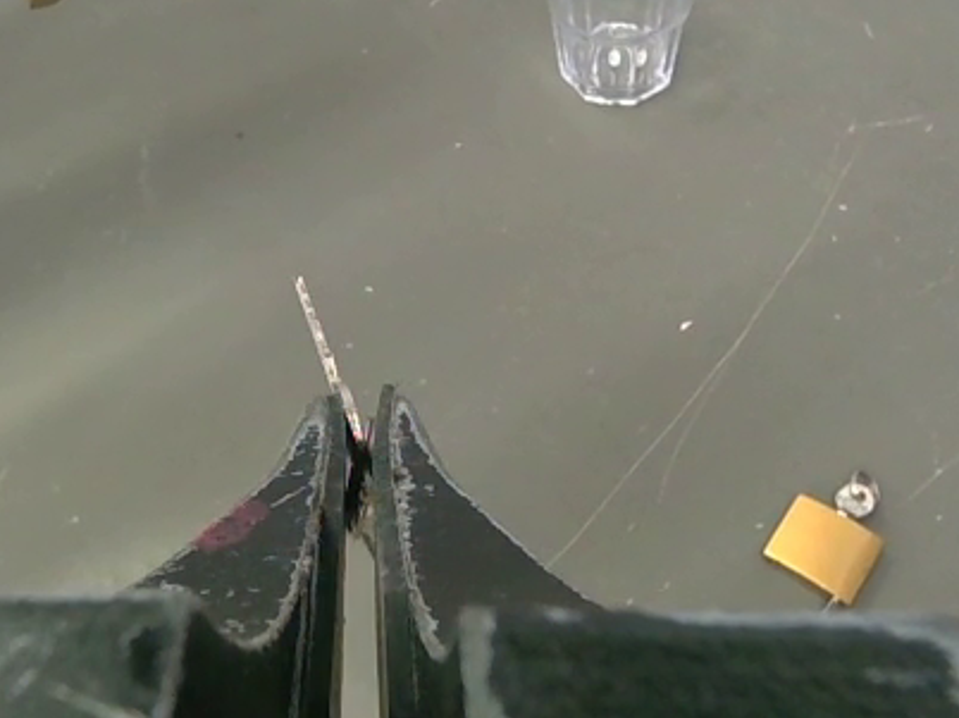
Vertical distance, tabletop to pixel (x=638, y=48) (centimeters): 4
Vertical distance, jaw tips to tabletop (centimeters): 27
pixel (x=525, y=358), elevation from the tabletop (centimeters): 0
